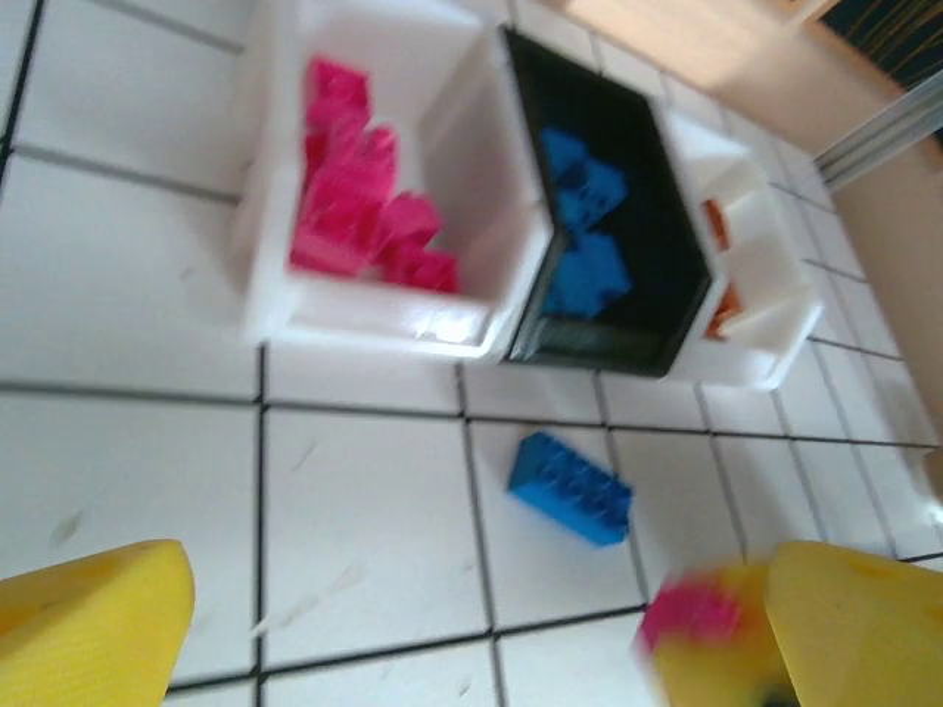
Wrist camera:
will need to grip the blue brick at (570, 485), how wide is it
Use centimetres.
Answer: 3.5 cm
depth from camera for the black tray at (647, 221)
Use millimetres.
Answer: 369 mm
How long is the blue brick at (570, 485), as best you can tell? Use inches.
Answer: 2.6 in
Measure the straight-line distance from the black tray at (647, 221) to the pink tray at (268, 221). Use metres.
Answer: 0.249 m
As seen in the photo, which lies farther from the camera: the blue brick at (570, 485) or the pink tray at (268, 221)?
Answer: the blue brick
